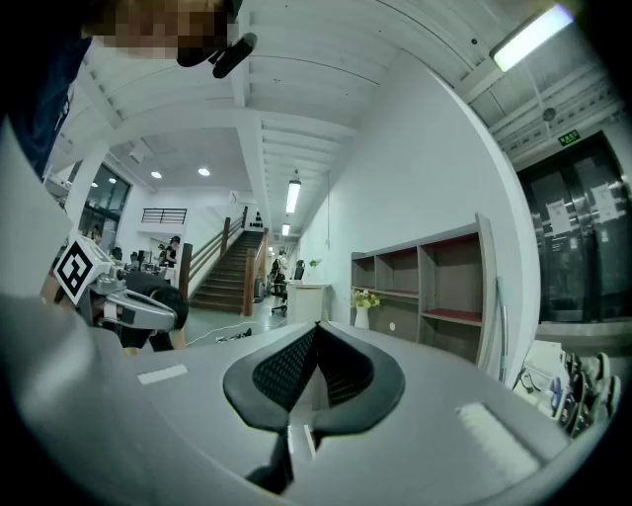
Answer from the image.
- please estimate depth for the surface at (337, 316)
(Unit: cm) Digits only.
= 158.0
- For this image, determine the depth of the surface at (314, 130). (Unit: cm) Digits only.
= 165.5
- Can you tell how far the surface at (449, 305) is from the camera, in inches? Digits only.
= 18.0
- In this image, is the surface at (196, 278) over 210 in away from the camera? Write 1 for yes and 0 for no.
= 0
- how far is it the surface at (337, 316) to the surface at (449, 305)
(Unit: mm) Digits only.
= 1277
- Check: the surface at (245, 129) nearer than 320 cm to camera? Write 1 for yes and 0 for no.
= 1
